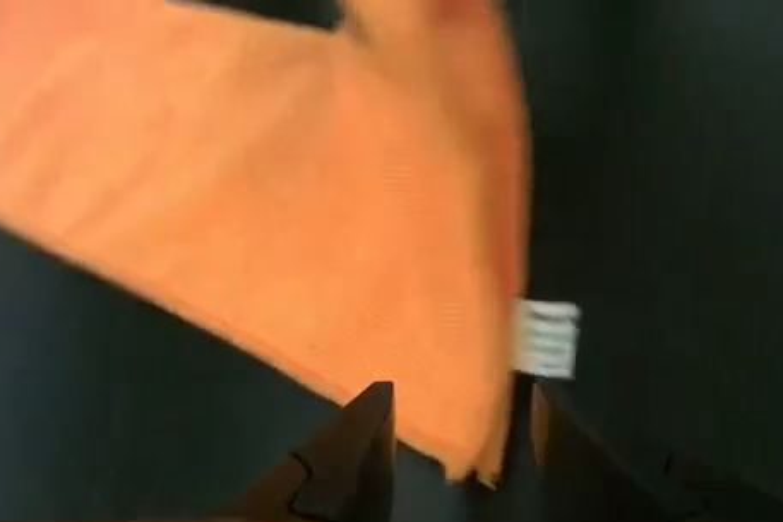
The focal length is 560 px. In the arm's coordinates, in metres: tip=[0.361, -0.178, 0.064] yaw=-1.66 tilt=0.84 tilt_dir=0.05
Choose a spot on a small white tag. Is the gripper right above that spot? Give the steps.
Small white tag: pixel (547, 334)
Spot straight below the gripper: (485, 479)
Gap right in the picture ≈ 0.024 m
Gap up in the picture ≈ 0.047 m
Picture right, in the arm's axes = (cos(yaw), sin(yaw)) = (cos(-1.66), sin(-1.66)) = (-0.089, -0.996)
Picture up, in the arm's axes = (-sin(yaw), cos(yaw)) = (0.996, -0.089)
Move = gap right × picture right + gap up × picture up = 0.024 × (-0.089, -0.996) + 0.047 × (0.996, -0.089) = (0.045, -0.028) m
Target = tip + move = (0.361, -0.178) + (0.045, -0.028) = (0.406, -0.206) m
Distance to move = √(0.045² + (-0.028)²) = 0.053 m
Lined up (within 0.02 m)? 0.053 ≥ 0.02, so no
